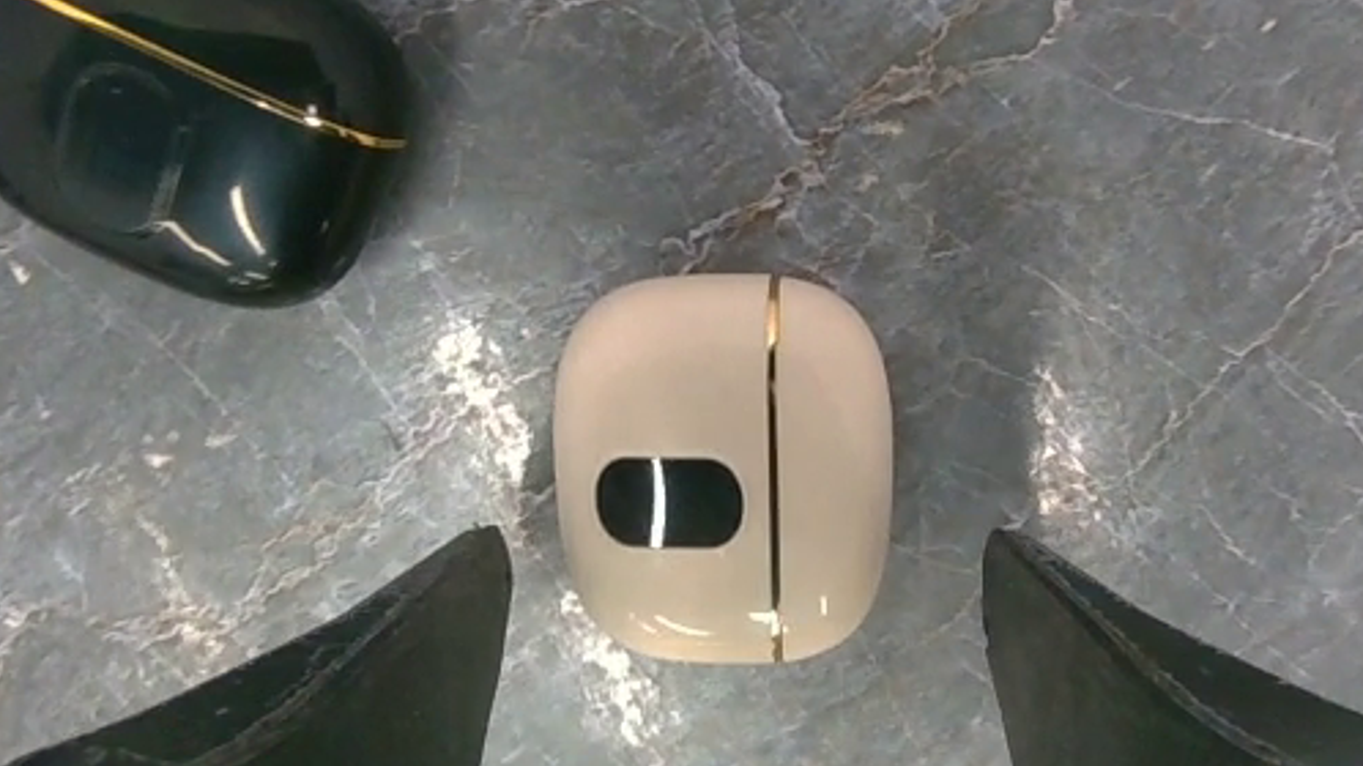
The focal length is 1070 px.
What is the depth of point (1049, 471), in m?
0.16
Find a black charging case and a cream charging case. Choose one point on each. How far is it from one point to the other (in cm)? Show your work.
Black charging case: pixel (171, 97), depth ≈ 12.6 cm
Cream charging case: pixel (723, 403), depth ≈ 13.2 cm
Offset in the image plane ≈ 7.5 cm
Depth offset = 13.2 − 12.6 = 0.6 cm
Total distance = √(offset in the image plane² + depth offset²) = √(7.5² + 0.6²) = 7.5 cm
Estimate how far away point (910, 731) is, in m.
0.17
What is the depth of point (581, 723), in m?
0.17
